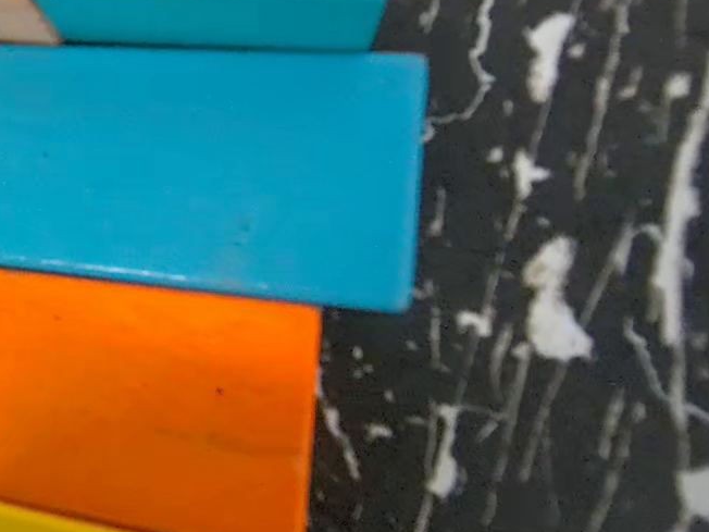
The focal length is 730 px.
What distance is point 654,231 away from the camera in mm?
115

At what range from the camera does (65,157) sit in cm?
7.7

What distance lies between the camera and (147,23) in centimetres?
7.5

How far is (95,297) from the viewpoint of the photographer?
0.255ft

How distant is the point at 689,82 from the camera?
11.6cm

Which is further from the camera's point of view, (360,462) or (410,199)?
(360,462)

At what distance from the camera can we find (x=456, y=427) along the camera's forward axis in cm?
11.1

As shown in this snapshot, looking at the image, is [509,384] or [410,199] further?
[509,384]

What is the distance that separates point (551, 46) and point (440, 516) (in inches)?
2.37

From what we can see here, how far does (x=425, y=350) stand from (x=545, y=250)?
0.02 m

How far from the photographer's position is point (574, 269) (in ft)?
0.37

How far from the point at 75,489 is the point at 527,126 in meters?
0.07

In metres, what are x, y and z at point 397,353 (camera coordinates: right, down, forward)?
(0.004, 0.011, 0.110)

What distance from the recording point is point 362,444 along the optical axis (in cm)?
10.9

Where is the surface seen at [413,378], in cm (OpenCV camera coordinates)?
(0.6, 1.4, 11.0)

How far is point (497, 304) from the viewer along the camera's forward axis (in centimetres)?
11.2

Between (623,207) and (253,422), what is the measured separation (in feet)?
0.19

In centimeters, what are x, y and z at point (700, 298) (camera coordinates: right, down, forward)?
(3.9, 0.3, 11.5)

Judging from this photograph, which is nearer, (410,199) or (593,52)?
(410,199)

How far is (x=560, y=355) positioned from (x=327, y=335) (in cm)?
2.8
